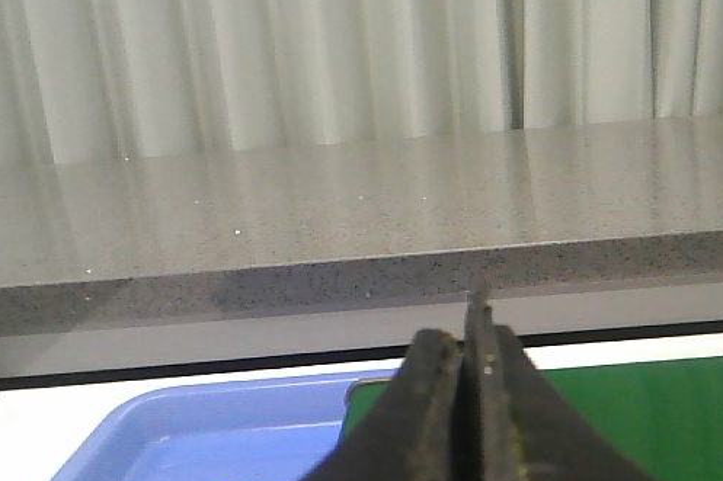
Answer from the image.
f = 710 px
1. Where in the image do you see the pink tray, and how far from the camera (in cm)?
Not in view
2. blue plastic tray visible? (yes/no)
Yes
